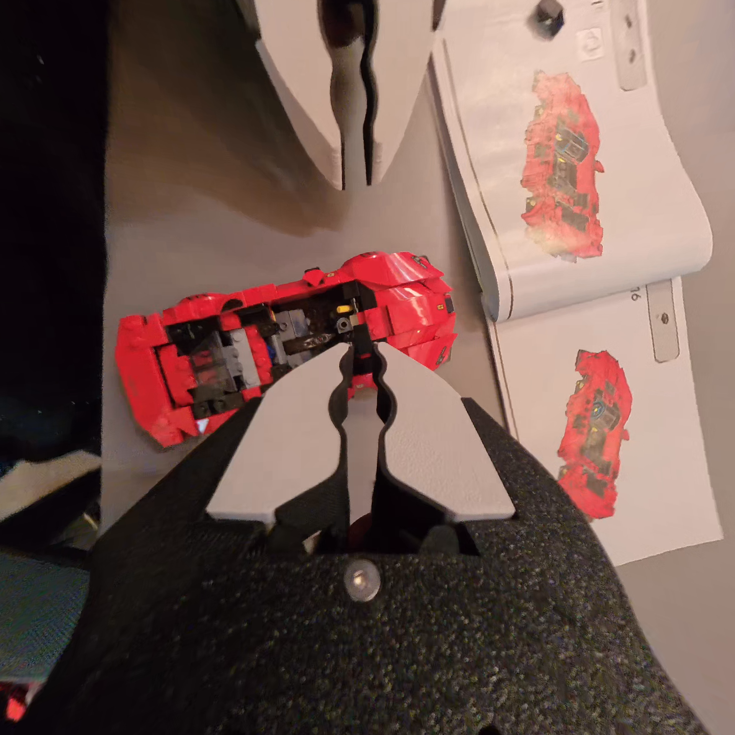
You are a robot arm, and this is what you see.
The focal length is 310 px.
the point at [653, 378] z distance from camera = 0.20 m
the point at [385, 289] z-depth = 0.16 m
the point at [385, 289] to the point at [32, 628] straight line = 0.33 m
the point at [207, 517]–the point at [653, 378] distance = 0.26 m
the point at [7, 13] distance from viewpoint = 0.13 m
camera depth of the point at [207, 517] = 0.06 m
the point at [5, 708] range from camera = 0.46 m
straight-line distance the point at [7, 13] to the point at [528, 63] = 0.25 m
